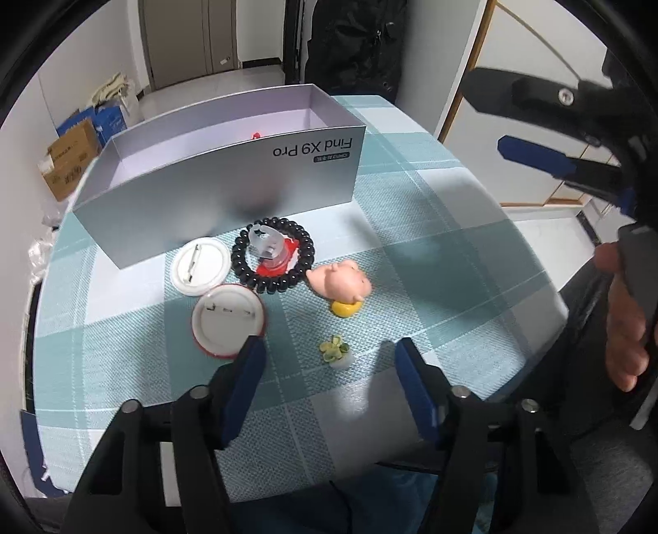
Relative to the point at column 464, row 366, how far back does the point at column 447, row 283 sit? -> 27 millimetres.
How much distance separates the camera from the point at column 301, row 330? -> 128 millimetres.
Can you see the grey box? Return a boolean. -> True
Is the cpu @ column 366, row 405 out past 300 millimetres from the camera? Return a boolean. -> Cpu not found.
